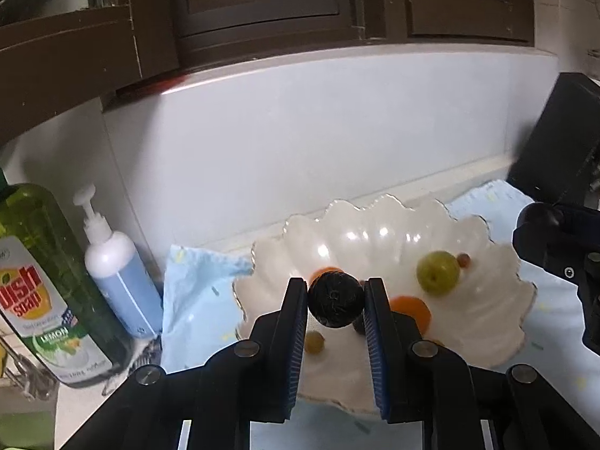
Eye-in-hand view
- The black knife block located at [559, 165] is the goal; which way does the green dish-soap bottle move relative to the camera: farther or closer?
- Farther.
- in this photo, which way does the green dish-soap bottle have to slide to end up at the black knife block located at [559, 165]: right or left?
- Right.
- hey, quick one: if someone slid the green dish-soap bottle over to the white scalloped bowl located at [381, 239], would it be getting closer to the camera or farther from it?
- Farther.
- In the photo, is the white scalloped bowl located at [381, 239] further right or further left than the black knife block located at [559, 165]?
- Left.
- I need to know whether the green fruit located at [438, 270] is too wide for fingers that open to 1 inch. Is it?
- Yes.
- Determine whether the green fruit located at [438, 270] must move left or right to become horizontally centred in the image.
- Left.
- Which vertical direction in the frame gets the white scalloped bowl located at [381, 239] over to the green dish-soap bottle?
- Down.
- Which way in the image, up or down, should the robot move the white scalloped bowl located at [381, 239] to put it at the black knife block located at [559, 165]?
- Up.
